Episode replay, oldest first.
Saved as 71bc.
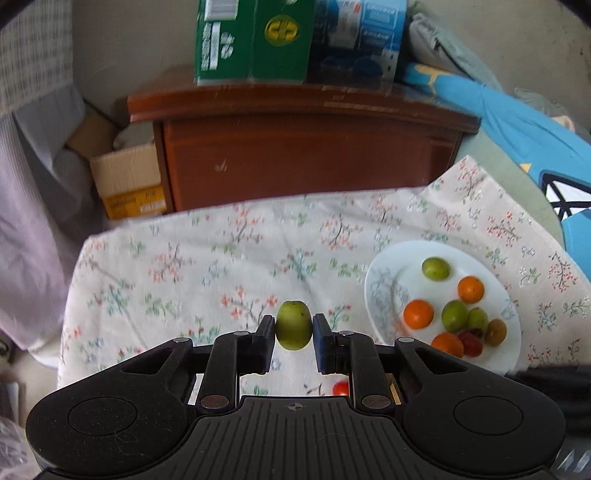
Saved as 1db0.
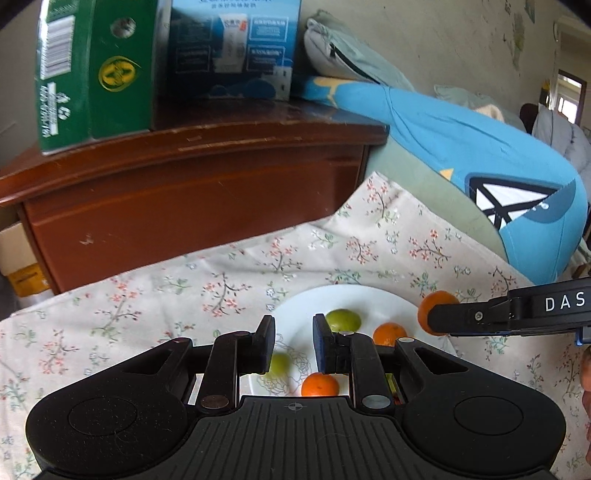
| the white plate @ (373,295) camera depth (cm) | 30.5 |
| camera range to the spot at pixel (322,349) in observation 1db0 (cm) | 11.0 |
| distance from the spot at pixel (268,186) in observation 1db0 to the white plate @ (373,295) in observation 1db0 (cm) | 18.0 |
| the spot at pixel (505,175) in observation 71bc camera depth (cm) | 32.6 |
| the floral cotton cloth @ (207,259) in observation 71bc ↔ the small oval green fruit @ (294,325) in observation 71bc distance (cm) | 17.7 |
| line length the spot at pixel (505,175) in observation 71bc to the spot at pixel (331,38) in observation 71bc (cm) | 40.5 |
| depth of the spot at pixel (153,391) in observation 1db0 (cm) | 5.8 |
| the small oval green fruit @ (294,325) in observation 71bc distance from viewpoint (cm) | 15.2 |
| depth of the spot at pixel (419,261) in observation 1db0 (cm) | 35.4 |
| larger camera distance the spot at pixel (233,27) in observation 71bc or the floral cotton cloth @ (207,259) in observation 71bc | floral cotton cloth @ (207,259) in observation 71bc |
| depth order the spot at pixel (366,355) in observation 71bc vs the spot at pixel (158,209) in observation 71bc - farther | spot at pixel (158,209) in observation 71bc |
